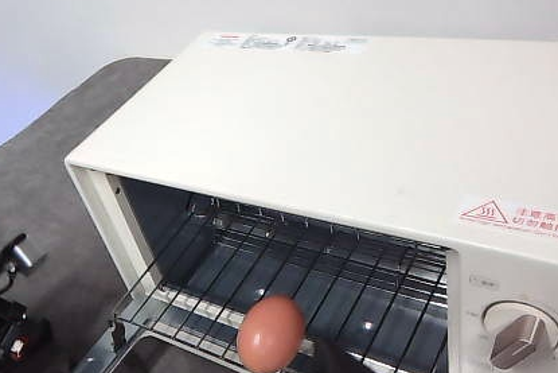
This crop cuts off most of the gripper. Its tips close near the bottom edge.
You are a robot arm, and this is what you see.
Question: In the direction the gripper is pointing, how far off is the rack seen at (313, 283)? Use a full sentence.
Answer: Along where the gripper points, the separation between its tips and the rack seen at (313, 283) is 0.380 m.

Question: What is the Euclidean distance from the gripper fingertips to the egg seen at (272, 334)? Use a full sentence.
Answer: The gap between the jaw tips and the egg seen at (272, 334) is about 0.327 m.

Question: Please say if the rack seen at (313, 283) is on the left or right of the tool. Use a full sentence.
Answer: Relative to the end effector, the rack seen at (313, 283) falls on the right.

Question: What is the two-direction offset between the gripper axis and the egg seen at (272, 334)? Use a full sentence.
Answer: Aligning the claw with the egg seen at (272, 334) in gripper coordinates takes 0.060 m to the right and 0.169 m down.

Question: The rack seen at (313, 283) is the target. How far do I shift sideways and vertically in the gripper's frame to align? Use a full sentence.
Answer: The alignment correction needed for the rack seen at (313, 283) in the gripper's frame is 0.111 m to the right and 0.183 m down.

